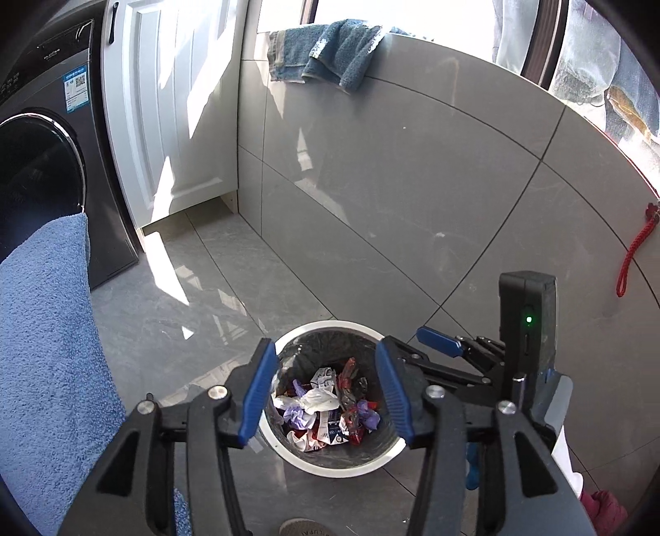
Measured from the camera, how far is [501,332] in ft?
0.40

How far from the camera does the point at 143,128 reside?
0.47 m

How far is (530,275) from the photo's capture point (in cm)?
11.1

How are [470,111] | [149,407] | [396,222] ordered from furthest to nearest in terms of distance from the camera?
1. [396,222]
2. [470,111]
3. [149,407]

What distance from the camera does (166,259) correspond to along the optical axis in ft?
2.47

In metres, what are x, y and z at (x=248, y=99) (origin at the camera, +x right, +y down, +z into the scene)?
(-0.224, -0.511, 0.571)

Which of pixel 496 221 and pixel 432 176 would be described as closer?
pixel 496 221

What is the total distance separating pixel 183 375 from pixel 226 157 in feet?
2.25

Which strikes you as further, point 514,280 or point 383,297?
point 383,297

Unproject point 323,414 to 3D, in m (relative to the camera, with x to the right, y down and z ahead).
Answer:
(-0.005, 0.247, 0.410)

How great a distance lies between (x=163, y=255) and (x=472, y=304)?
0.92m

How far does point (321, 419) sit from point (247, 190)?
745 millimetres

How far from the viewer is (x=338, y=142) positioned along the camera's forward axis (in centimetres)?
42.7

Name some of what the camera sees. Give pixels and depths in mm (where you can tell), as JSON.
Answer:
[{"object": "round white-rimmed bin", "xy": [330, 326], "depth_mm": 407}, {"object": "blue towel", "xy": [41, 351]}, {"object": "blue cloth", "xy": [326, 50]}, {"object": "white cabinet door", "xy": [173, 103], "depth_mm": 480}, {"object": "crumpled white tissue", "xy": [318, 398], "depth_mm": 408}, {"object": "clear red wrapper", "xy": [349, 371]}]

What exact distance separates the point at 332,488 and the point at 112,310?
80.5 cm

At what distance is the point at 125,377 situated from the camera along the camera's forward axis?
0.48m

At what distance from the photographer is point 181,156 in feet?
2.04

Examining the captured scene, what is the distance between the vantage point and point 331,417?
40.7cm
